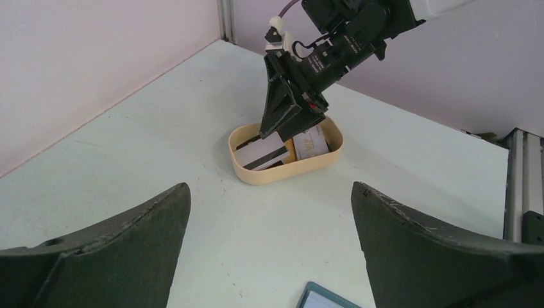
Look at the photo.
Prompt: Tell me whether the jaws would still fall short of the beige tray at (255, 178) once pushed 0.3 m along their axis.
A) No B) Yes
Response: A) No

Prompt: Does the beige tray at (255, 178) appear on the left or right relative to the tool tip?
A) right B) left
Response: B) left

